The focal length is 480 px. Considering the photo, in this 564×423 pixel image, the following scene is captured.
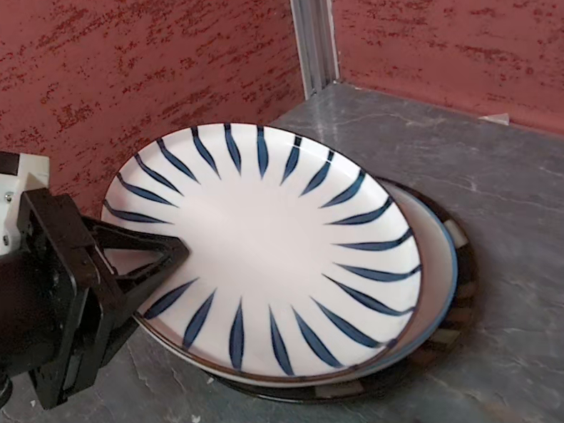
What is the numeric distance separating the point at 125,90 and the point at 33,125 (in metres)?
0.115

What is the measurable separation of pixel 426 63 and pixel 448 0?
73 mm

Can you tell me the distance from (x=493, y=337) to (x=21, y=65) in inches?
17.83

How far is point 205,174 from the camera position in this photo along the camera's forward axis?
354 mm

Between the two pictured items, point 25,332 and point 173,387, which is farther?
point 173,387

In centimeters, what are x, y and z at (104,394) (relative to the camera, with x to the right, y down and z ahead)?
(-13.4, 13.0, 35.1)

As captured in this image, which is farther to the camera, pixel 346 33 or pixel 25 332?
pixel 346 33

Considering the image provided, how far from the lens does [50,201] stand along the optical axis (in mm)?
220

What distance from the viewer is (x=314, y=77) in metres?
0.701

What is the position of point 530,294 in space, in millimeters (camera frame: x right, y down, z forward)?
(155, 50, 384)

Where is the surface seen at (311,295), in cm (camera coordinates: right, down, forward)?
(1.5, 4.9, 32.4)

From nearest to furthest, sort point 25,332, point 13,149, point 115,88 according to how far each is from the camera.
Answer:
point 25,332
point 13,149
point 115,88

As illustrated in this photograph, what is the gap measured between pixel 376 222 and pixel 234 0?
14.18 inches

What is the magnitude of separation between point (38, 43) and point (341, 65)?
0.412 meters

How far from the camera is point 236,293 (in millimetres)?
301

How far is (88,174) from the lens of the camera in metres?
0.538

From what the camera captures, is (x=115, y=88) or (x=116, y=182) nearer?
(x=116, y=182)

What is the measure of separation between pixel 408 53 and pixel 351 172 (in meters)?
0.290

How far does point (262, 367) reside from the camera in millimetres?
275

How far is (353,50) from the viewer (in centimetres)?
66.9

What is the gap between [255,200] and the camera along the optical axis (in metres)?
0.356

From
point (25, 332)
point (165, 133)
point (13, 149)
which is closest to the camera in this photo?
point (25, 332)

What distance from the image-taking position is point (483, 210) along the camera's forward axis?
17.74 inches
